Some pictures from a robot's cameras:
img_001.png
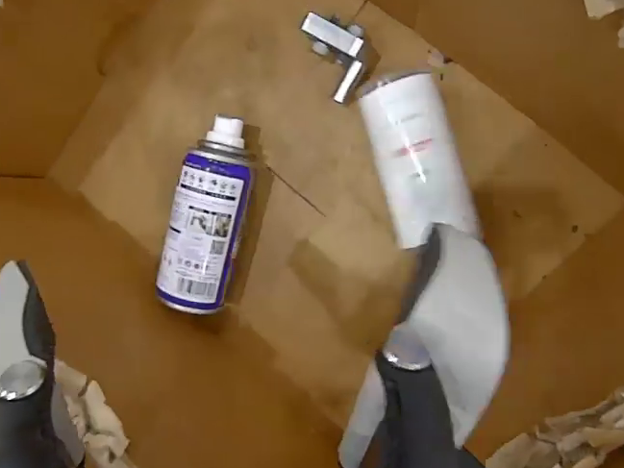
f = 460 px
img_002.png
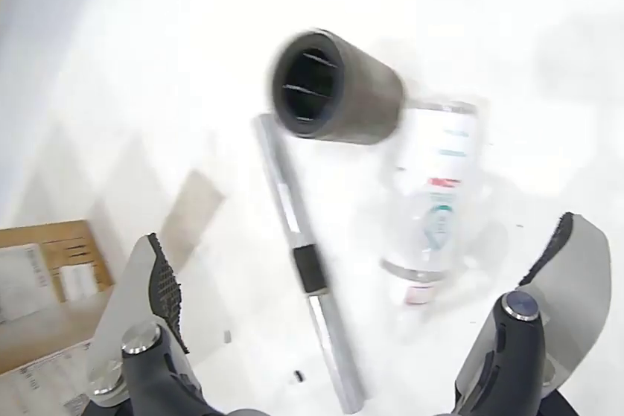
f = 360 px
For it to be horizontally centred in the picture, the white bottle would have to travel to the left.
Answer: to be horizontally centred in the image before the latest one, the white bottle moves left.
